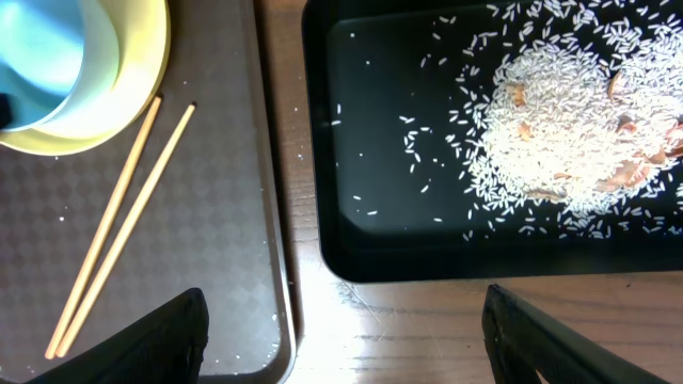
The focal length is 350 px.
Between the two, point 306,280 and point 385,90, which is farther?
point 306,280

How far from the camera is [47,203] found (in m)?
0.276

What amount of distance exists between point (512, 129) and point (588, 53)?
69 millimetres

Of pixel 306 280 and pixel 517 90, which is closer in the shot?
pixel 517 90

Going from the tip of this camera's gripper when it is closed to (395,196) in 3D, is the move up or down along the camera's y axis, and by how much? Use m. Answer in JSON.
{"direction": "up", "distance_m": 0.030}

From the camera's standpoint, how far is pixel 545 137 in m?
0.236

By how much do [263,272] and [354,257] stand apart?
2.87 inches

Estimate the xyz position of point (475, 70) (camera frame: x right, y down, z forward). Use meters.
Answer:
(0.095, -0.082, 0.238)

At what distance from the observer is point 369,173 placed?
0.253 m

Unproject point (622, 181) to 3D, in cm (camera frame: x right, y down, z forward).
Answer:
(19.7, -0.6, 23.8)

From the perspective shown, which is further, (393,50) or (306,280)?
(306,280)

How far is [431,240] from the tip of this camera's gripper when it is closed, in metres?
0.176

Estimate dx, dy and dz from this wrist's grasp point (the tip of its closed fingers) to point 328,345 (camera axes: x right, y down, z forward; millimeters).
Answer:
(-8, 89, 180)

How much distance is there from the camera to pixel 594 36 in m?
0.228

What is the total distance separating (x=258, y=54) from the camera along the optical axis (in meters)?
0.247

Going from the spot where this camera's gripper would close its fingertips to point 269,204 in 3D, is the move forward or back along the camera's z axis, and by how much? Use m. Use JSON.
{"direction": "forward", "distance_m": 0.166}

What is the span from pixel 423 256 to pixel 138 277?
0.744 feet

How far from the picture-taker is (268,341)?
0.276 m

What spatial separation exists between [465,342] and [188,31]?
31.3cm

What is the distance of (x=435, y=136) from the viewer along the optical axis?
24.6cm

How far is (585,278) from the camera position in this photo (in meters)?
0.252

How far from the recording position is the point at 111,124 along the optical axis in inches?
10.29

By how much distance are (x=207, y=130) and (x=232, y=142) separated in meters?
0.021

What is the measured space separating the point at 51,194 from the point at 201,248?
0.425 feet

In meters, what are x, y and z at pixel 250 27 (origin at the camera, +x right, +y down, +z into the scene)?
(-0.063, -0.116, 0.246)
